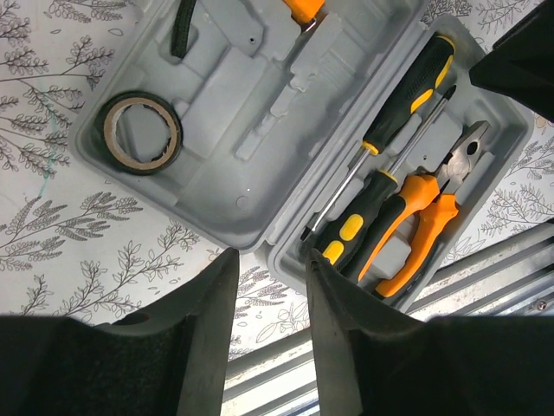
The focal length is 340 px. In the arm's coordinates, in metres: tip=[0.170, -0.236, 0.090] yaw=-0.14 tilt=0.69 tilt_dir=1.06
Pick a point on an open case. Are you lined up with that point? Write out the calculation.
Open case: pixel (225, 147)
Going straight down, the gripper lands at: (239, 214)
Offset right in the image ≈ -0.007 m
Offset up in the image ≈ 0.042 m
Image right, in the arm's axes = (cos(yaw), sin(yaw)) = (cos(-0.14), sin(-0.14)) = (0.990, -0.140)
Image up, in the arm's axes = (-sin(yaw), cos(yaw)) = (0.140, 0.990)
Move = offset right × image right + offset up × image up = -0.007 × (0.990, -0.140) + 0.042 × (0.140, 0.990) = (-0.001, 0.043) m
Target = tip + move = (0.170, -0.236) + (-0.001, 0.043) = (0.169, -0.193) m
Distance to move = √((-0.001)² + 0.043²) = 0.043 m
Lined up (within 0.02 m)? 0.043 ≥ 0.02, so no
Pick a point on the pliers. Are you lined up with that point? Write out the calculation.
Pliers: pixel (428, 231)
Going straight down, the gripper lands at: (239, 214)
Offset right in the image ≈ 0.135 m
Offset up in the image ≈ -0.017 m
Image right, in the arm's axes = (cos(yaw), sin(yaw)) = (cos(-0.14), sin(-0.14)) = (0.990, -0.140)
Image up, in the arm's axes = (-sin(yaw), cos(yaw)) = (0.140, 0.990)
Move = offset right × image right + offset up × image up = 0.135 × (0.990, -0.140) + (-0.017) × (0.140, 0.990) = (0.131, -0.036) m
Target = tip + move = (0.170, -0.236) + (0.131, -0.036) = (0.301, -0.272) m
Distance to move = √(0.131² + (-0.036)²) = 0.136 m
Lined up (within 0.02 m)? 0.136 ≥ 0.02, so no
